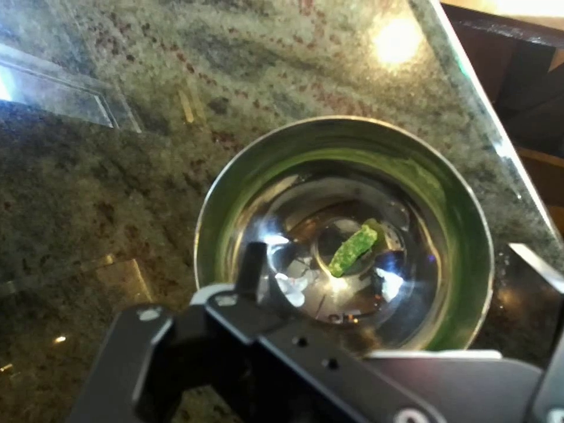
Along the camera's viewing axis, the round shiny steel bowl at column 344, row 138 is 7.3 in out.
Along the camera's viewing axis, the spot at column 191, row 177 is 9.9 in out.
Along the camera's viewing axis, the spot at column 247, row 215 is 7.9 in out.
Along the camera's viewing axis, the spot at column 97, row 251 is 10.5 in out.
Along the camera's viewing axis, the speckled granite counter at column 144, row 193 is 10.2 in out.
